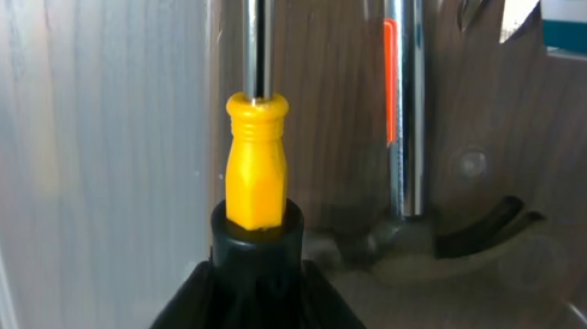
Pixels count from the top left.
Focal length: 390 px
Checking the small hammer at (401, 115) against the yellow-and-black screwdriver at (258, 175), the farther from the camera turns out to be the small hammer.
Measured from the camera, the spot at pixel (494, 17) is 11 centimetres away.
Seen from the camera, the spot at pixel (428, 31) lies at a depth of 11 centimetres.
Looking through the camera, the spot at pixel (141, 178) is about 13 centimetres away.
